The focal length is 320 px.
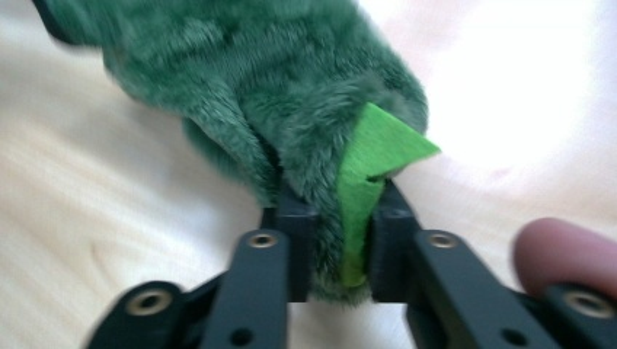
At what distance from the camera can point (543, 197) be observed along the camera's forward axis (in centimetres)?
13.7

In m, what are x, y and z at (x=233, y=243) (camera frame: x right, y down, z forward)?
(-0.031, 0.029, 0.132)

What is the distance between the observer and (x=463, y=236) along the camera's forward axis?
128 mm

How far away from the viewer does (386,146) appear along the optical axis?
0.082 meters

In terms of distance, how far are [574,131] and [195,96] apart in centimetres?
17.8

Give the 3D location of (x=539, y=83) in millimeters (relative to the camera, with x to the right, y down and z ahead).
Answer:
(131, -52, 178)

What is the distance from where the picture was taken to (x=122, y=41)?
0.376 ft

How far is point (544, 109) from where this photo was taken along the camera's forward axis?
16.6 cm

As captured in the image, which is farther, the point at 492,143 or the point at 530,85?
the point at 530,85

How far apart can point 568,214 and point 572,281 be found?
95 millimetres

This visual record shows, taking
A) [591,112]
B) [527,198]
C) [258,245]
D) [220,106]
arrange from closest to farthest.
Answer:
1. [258,245]
2. [220,106]
3. [527,198]
4. [591,112]

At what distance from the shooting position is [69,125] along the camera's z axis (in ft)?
0.583

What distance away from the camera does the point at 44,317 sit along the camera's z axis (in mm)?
118

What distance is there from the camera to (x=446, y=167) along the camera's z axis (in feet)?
0.485

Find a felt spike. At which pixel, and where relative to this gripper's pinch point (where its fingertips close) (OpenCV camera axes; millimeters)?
[379, 149], offset (10, -13, -30)

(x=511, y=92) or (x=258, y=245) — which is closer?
(x=258, y=245)

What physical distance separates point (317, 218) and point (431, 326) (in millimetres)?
33

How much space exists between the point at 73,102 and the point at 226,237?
0.459 ft
